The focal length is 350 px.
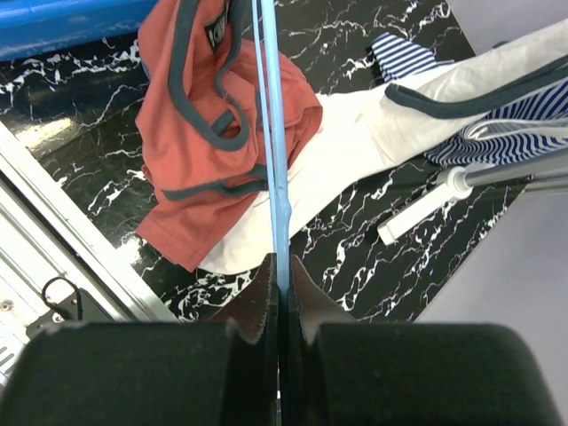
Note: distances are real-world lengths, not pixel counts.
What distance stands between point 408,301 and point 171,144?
0.439 meters

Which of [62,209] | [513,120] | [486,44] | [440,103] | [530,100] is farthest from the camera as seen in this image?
[486,44]

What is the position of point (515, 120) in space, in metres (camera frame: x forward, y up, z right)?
(0.322, 0.090, 0.213)

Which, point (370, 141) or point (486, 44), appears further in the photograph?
point (486, 44)

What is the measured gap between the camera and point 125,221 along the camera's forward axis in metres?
0.421

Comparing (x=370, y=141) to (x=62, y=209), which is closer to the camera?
(x=62, y=209)

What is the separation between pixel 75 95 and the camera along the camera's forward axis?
407 mm

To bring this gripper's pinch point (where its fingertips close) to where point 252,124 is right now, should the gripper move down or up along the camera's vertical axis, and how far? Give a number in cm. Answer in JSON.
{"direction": "up", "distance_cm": 12.6}

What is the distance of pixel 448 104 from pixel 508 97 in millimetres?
62

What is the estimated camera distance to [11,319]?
14.68 inches

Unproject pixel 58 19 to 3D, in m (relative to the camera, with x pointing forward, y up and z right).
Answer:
(0.329, 0.189, -0.220)

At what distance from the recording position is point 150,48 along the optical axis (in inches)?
13.86

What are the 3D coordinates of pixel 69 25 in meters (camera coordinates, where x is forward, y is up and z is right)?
(0.350, 0.195, -0.222)

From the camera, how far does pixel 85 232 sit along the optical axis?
0.406 meters

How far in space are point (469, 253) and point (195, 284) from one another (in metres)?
0.485

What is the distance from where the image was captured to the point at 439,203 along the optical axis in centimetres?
57.8

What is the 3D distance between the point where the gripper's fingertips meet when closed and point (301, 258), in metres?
0.359

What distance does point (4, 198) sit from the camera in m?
0.378

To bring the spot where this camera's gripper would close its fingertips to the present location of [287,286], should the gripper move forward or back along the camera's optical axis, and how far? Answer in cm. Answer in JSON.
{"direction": "back", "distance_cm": 4.3}

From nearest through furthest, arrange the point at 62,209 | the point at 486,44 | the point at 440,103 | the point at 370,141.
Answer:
the point at 440,103, the point at 62,209, the point at 370,141, the point at 486,44

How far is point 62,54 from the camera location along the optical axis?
404 millimetres

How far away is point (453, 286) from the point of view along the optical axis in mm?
608

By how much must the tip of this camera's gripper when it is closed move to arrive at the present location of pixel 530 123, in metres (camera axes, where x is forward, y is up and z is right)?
(0.161, 0.103, 0.221)

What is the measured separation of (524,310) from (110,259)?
0.563 meters

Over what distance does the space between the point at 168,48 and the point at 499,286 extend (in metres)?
0.577

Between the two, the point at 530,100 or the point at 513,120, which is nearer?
the point at 530,100

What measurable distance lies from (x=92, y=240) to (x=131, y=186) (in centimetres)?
7.7
